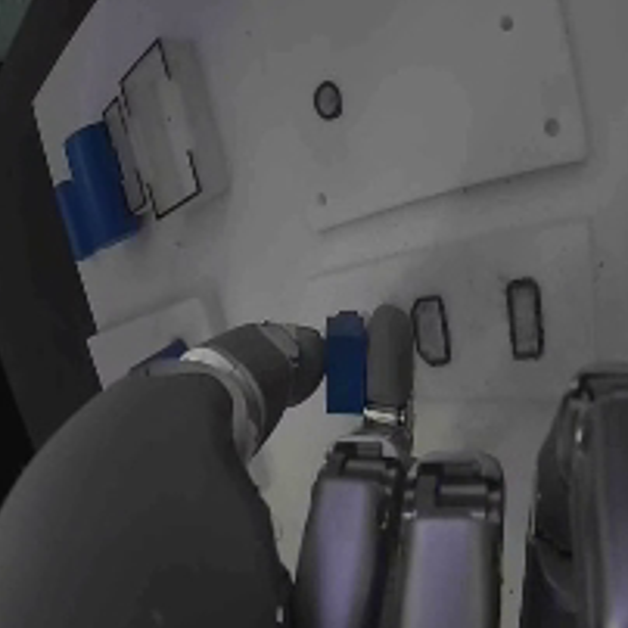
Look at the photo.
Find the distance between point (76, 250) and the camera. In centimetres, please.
Point (76, 250) sits about 27.9 cm away.
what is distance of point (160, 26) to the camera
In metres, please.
Looks like 0.213 m.
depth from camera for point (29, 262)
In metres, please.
0.379 m from the camera.
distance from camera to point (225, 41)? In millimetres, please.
Somewhere near 194 mm.
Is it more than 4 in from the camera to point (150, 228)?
Yes
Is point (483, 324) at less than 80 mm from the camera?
No
